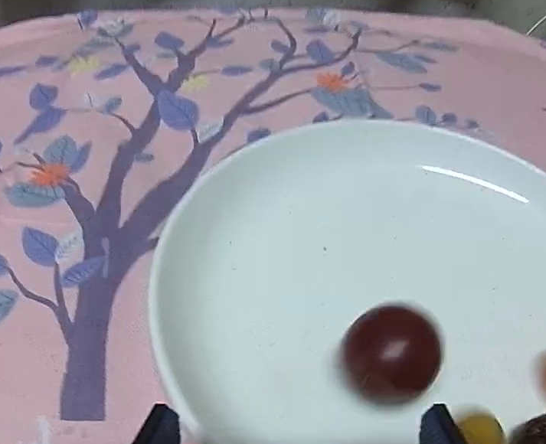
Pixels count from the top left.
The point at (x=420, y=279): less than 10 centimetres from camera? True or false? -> false
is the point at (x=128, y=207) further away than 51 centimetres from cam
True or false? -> false
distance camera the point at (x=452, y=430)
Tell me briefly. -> The distance between the lens and the point at (x=452, y=430) is 9.4 centimetres.
